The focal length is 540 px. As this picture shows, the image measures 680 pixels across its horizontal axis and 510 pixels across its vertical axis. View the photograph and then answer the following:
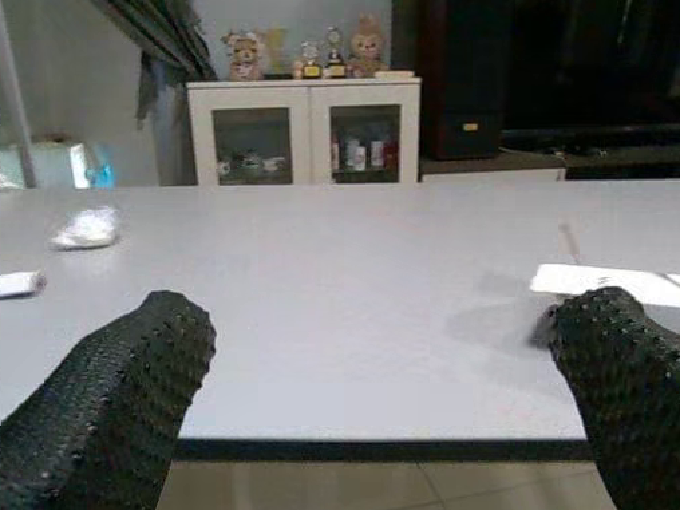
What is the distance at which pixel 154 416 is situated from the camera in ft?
0.253

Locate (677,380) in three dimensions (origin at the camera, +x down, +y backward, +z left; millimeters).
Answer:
(17, -70, -44)

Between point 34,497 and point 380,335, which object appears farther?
point 380,335

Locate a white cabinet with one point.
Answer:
(304, 129)

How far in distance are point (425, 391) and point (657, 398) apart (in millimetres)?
257

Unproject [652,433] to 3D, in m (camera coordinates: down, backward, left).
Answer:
(0.024, -0.073, -0.043)

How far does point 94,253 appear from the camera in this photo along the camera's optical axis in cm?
57.2

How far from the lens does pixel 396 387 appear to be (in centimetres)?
32.8

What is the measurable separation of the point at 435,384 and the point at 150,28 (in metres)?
1.653

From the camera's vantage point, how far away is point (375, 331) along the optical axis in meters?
0.396

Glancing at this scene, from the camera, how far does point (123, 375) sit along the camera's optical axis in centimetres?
7.0

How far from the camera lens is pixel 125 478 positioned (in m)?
0.067

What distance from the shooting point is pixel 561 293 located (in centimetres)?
36.4

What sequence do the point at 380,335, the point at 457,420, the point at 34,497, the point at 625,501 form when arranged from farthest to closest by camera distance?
the point at 380,335
the point at 457,420
the point at 625,501
the point at 34,497

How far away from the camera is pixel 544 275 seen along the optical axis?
0.388 metres

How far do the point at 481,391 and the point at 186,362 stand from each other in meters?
0.264

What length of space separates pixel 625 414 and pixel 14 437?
0.267 ft

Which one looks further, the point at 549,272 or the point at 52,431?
the point at 549,272
